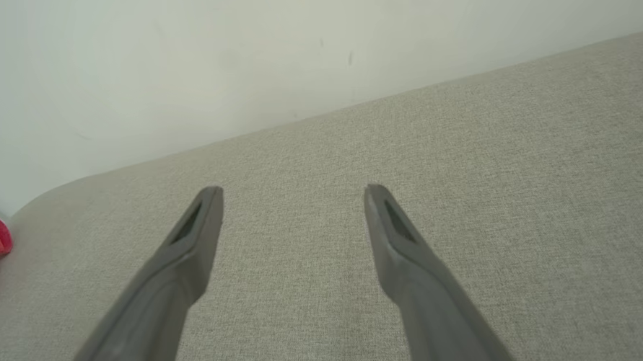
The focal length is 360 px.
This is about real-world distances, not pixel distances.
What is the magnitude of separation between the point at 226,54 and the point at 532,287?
19.46 inches

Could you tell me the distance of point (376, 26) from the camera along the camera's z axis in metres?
0.480

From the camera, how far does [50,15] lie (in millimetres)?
519

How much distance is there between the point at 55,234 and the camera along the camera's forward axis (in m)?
0.411

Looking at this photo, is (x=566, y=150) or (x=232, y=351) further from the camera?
(x=566, y=150)

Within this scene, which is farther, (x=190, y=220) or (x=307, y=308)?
(x=307, y=308)

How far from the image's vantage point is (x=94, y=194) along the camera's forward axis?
1.536 ft

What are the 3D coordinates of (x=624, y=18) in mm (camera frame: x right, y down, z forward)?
(383, -205, 436)

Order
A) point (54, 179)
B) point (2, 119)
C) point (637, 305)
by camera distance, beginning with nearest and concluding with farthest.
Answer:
point (637, 305)
point (2, 119)
point (54, 179)

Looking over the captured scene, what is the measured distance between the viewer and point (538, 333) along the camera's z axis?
6.83 inches

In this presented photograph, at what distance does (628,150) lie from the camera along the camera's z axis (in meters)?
0.228

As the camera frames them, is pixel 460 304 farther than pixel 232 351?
No

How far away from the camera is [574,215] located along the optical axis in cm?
20.8

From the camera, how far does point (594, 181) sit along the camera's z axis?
0.220 m

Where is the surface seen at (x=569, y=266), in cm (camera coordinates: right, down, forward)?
(12.8, 4.5, 18.9)

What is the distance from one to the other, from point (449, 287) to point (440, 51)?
488mm

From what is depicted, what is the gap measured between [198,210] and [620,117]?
29.5 cm

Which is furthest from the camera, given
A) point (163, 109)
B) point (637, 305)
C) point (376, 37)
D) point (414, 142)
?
point (163, 109)

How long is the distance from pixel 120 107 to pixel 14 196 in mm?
508

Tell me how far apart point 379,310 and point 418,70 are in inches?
15.93

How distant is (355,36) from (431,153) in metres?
0.278

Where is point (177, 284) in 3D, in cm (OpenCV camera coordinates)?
(-3.1, 2.2, 7.5)

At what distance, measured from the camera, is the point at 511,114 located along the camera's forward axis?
0.292m
